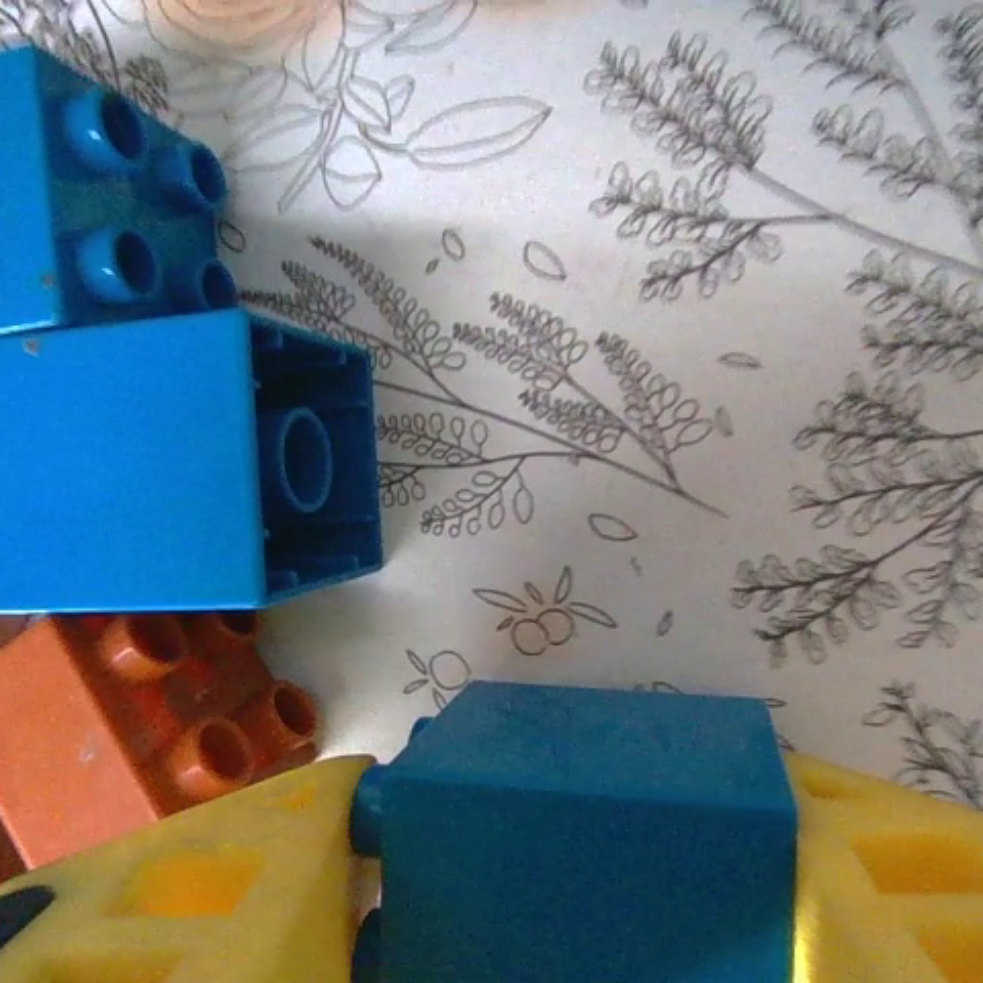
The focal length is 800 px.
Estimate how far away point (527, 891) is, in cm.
7.5
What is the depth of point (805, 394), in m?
0.102
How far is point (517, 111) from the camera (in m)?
0.108
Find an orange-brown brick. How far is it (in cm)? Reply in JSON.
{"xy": [103, 725], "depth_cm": 8.8}
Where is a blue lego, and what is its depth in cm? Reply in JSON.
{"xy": [568, 834], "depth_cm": 7.4}
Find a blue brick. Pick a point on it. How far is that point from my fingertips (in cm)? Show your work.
Where the fingertips would meet: pixel (558, 795), depth ≈ 9.3 cm
Blue brick: pixel (166, 461), depth ≈ 8.5 cm
Ahead = object depth − fingertip depth = 8.5 − 9.3 = -0.8 cm
Right of the fingertips ≈ -4.2 cm
Down from the fingertips ≈ -3.9 cm
Total distance = √(ahead² + right² + down²) = √((-0.8)² + (-4.2)² + (-3.9)²) = 5.8 cm
